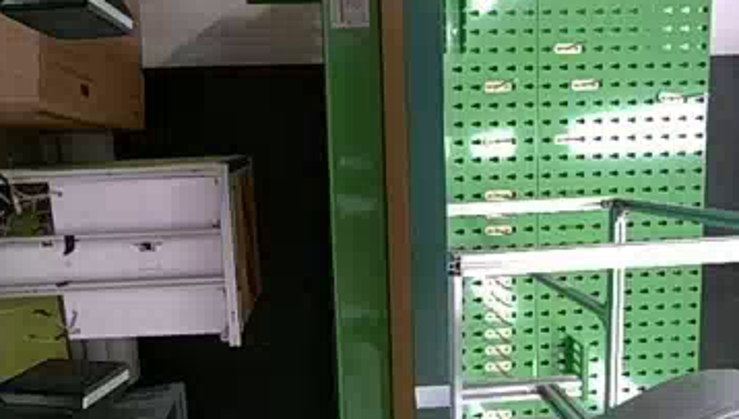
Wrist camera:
Estimate the distance from the camera to the spot at pixel x=624, y=387. Use a full sentence. -> The z-distance from the camera to the spot at pixel x=624, y=387 is 1.39 metres.
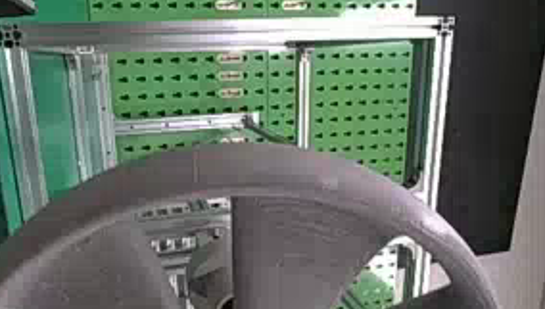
Estimate the distance from the camera to the spot at pixel x=177, y=116. Use a full sentence. -> The z-distance from the camera to the spot at pixel x=177, y=116 is 1.20 metres.
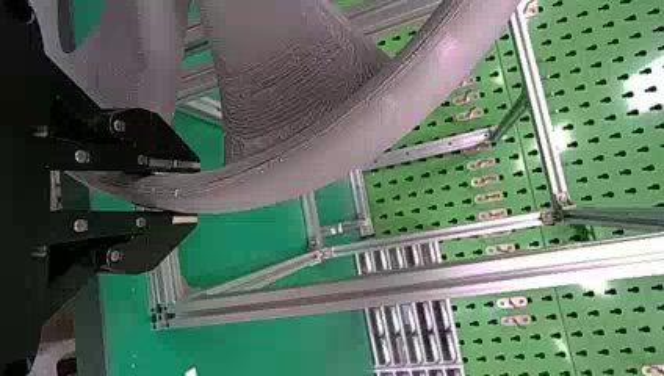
Estimate the distance from the camera to the spot at pixel x=102, y=301. Use a full sentence. -> The z-distance from the camera to the spot at pixel x=102, y=301 is 0.24 metres.
